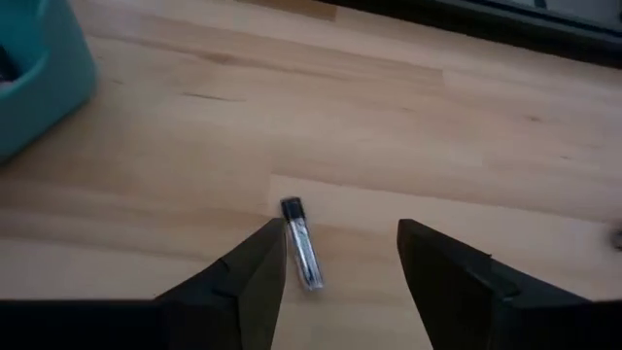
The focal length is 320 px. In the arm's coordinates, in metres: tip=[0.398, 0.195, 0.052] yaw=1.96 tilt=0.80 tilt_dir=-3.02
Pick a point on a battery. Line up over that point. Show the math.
Battery: pixel (300, 242)
Going straight down, the gripper lands at: (311, 254)
Gap right in the picture ≈ -0.005 m
Gap up in the picture ≈ 0.005 m
Picture right, in the arm's axes = (cos(yaw), sin(yaw)) = (cos(1.96), sin(1.96)) = (-0.379, 0.925)
Picture up, in the arm's axes = (-sin(yaw), cos(yaw)) = (-0.925, -0.379)
Move = gap right × picture right + gap up × picture up = -0.005 × (-0.379, 0.925) + 0.005 × (-0.925, -0.379) = (-0.003, -0.007) m
Target = tip + move = (0.398, 0.195) + (-0.003, -0.007) = (0.395, 0.188) m
Length of the move = √((-0.003)² + (-0.007)²) = 0.008 m
Lined up before moving (within 0.02 m)? 0.008 < 0.02, so yes
